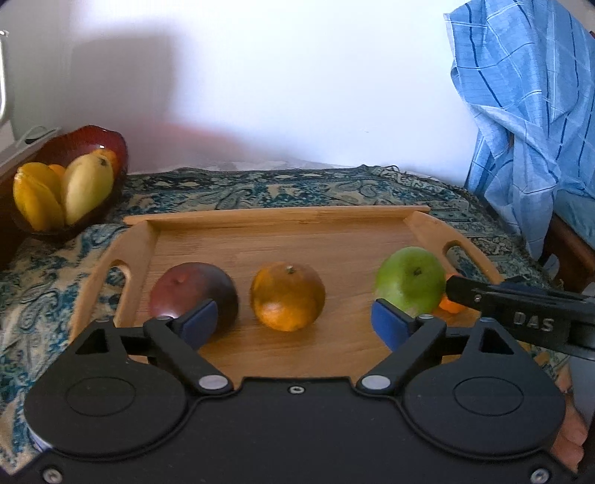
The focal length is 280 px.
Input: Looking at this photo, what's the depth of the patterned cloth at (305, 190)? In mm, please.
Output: 428 millimetres, roughly.
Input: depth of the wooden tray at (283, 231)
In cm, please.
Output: 30.5 centimetres, roughly.
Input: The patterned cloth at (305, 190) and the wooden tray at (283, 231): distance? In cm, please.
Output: roughly 14.2 centimetres
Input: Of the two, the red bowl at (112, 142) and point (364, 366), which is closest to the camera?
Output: point (364, 366)
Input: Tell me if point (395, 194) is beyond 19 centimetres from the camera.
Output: yes
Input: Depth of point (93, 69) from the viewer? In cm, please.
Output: I'd estimate 38.0 centimetres.
